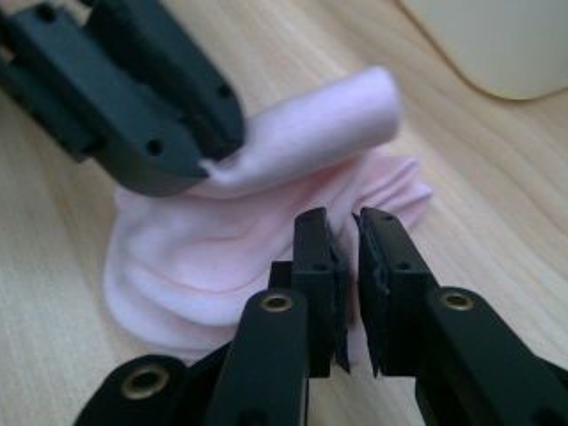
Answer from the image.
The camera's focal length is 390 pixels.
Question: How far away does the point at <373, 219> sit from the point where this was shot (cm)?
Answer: 8 cm

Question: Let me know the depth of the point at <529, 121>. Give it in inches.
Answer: 6 in

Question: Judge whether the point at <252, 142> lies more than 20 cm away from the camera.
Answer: Nope

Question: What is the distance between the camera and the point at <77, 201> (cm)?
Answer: 13 cm

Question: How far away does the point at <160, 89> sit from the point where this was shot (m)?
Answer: 0.09 m

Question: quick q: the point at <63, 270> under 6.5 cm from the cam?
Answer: Nope

